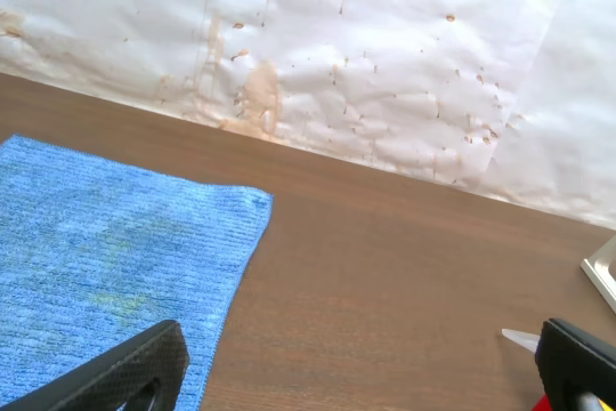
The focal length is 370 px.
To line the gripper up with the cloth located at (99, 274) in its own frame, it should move 216 millimetres to the left and 107 millimetres down.
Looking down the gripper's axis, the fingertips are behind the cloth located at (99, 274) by 157 millimetres.
